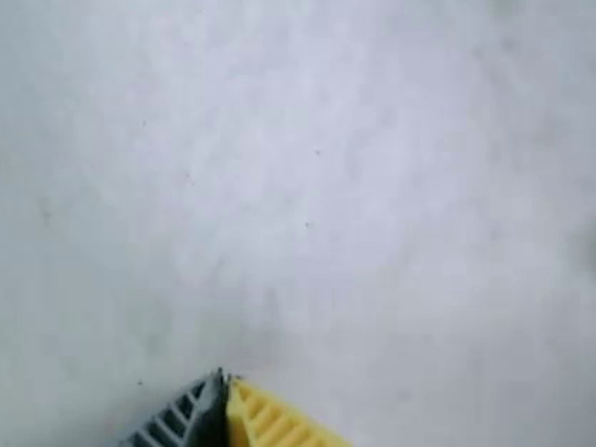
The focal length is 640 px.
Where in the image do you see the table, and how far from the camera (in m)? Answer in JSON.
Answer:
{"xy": [236, 95], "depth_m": 0.159}

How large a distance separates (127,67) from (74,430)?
0.290 ft

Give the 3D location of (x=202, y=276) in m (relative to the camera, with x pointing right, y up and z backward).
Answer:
(-0.022, -0.012, -0.147)

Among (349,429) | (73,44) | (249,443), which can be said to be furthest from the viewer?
(73,44)

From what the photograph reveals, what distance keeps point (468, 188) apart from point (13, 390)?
114 millimetres

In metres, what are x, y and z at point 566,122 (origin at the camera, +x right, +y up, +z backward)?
(0.062, 0.023, -0.155)

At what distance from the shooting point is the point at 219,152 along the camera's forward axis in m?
0.155

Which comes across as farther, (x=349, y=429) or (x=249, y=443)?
(x=349, y=429)

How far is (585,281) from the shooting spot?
14.5 cm

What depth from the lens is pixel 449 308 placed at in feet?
0.473

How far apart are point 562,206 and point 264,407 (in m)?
0.084

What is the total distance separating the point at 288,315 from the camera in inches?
5.68

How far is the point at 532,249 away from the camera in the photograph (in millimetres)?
147

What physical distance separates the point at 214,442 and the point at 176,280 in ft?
0.147

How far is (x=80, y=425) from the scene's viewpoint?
0.455 feet

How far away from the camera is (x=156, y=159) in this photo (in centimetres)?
15.5

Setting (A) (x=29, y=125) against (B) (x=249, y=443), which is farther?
(A) (x=29, y=125)

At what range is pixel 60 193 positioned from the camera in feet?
0.501
